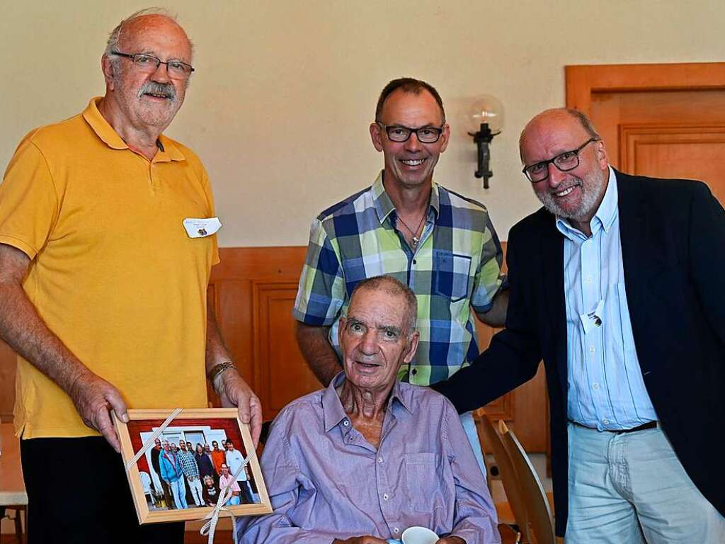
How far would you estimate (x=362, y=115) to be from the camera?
446cm

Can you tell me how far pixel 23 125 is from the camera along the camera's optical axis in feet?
14.5

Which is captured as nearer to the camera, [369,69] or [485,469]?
[485,469]

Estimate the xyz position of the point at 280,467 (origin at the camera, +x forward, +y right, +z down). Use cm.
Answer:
(224, -21, 49)

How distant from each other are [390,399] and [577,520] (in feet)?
2.08

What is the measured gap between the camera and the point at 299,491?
2262 millimetres

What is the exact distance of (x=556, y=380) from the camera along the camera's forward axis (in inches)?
97.0

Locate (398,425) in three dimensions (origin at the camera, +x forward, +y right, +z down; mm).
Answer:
(2344, 95, 405)

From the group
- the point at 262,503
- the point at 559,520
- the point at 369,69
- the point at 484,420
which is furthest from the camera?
the point at 369,69

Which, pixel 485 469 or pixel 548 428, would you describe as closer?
pixel 485 469

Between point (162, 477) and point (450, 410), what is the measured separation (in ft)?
2.69

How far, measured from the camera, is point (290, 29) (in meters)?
4.41

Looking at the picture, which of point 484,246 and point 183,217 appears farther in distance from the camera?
point 484,246

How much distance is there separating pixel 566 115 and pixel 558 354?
655mm

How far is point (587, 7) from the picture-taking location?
175 inches

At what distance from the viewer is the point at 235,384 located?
2.28 metres

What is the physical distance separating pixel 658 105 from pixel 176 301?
326cm

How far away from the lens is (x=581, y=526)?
245cm

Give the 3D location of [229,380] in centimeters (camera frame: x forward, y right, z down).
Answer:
(232, -35, 28)

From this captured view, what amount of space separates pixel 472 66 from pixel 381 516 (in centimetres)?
284

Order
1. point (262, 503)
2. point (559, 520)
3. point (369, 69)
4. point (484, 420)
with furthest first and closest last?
point (369, 69)
point (484, 420)
point (559, 520)
point (262, 503)

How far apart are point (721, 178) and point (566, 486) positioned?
8.92 feet

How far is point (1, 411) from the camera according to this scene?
440 cm
